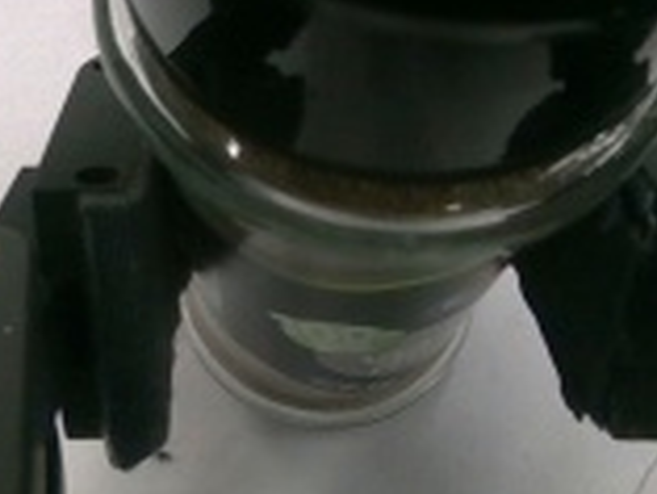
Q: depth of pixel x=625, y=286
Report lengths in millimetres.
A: 65
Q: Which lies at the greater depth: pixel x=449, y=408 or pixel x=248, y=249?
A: pixel x=449, y=408
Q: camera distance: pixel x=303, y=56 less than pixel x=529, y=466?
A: Yes
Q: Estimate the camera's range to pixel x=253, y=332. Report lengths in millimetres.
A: 84
